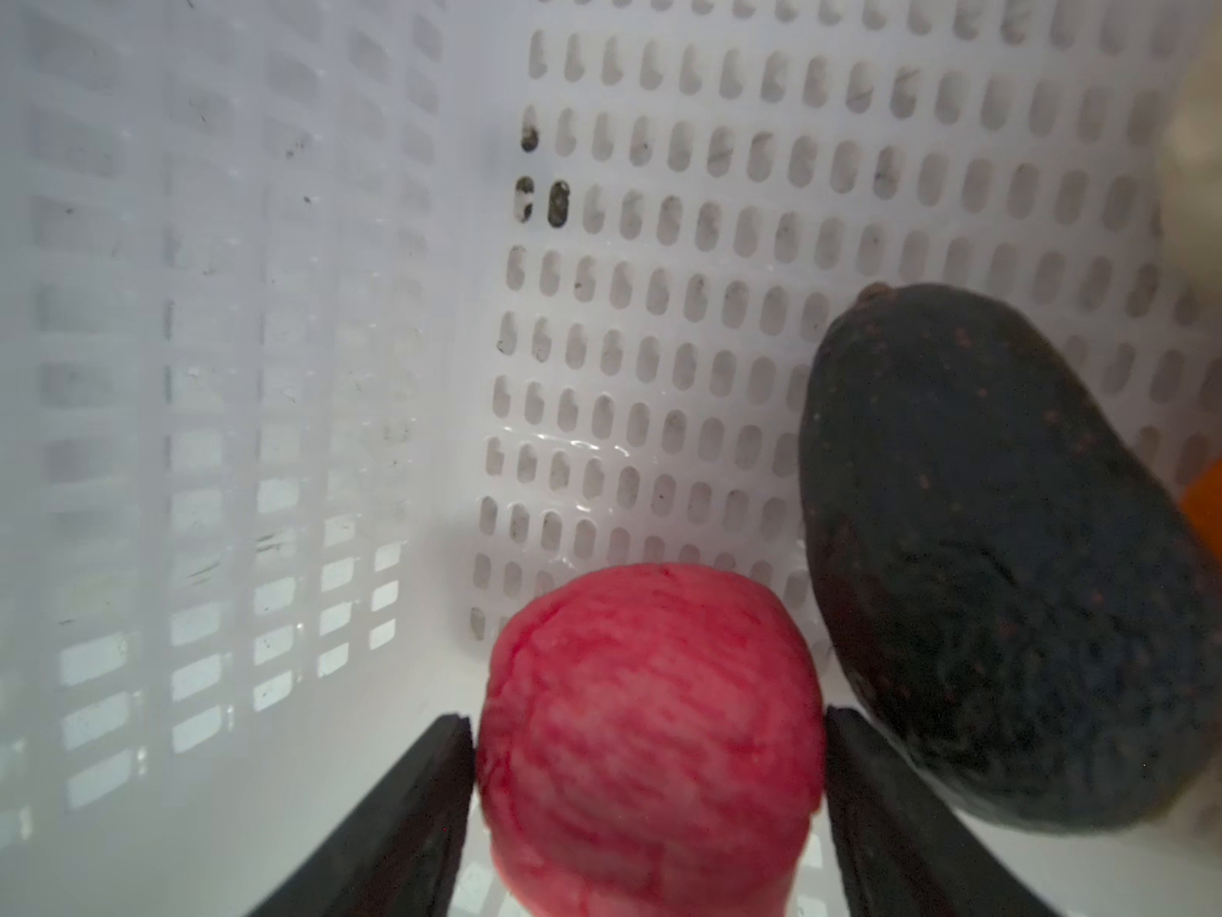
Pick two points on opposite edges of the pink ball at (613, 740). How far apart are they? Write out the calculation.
Real size ≈ 6.1 cm
Opposite edges: (478, 740), (825, 740)
Apparent size = 825 − 478 = 347 px
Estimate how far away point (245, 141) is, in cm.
9.1
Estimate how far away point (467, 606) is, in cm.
15.7
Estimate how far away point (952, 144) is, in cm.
11.9
